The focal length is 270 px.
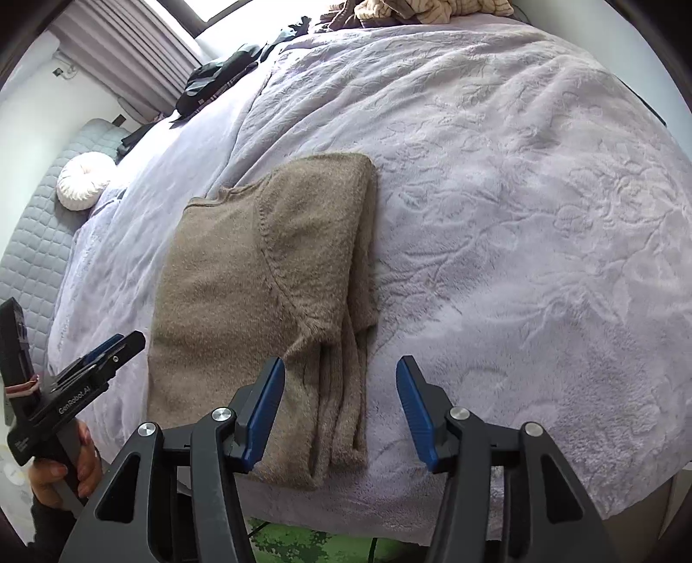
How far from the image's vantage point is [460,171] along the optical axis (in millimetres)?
191

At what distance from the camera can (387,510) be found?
106mm

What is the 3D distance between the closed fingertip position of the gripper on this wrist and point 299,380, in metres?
0.031

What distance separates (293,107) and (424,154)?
0.252 meters

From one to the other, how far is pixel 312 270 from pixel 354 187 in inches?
2.80

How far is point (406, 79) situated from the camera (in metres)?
0.270

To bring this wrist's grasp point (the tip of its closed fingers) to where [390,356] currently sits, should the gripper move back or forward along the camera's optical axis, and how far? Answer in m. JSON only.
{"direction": "forward", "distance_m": 0.024}

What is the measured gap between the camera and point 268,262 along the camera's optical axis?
0.179 meters

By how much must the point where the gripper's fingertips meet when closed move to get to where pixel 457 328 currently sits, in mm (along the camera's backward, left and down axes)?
(-10, -66, -18)

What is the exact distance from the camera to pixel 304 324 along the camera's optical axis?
15.1 cm

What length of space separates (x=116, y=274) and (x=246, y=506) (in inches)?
19.41

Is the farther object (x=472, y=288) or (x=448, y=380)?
(x=472, y=288)

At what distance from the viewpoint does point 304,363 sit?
15.1cm

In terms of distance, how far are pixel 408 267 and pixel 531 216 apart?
101mm

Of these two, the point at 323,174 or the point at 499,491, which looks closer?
the point at 499,491

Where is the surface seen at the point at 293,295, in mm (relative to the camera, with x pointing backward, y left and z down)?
(-163, 28, 0)

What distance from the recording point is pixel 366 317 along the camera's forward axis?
6.62 inches

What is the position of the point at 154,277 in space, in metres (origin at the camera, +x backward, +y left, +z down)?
(-0.322, 0.271, -0.026)

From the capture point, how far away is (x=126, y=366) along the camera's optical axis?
10.85 inches

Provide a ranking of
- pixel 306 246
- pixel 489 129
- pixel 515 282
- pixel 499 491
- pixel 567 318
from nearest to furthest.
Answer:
1. pixel 499 491
2. pixel 567 318
3. pixel 515 282
4. pixel 306 246
5. pixel 489 129

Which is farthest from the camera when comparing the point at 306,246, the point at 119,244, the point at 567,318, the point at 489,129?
the point at 119,244

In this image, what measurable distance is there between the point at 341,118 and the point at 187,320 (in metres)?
0.302

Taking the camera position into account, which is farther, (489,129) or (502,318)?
(489,129)

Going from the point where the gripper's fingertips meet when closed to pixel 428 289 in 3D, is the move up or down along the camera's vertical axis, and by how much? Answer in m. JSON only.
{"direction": "up", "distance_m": 0.040}

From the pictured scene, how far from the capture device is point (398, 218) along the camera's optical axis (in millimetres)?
195

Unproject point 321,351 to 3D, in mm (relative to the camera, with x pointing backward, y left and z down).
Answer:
(-155, 10, 33)

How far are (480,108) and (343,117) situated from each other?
6.87 inches
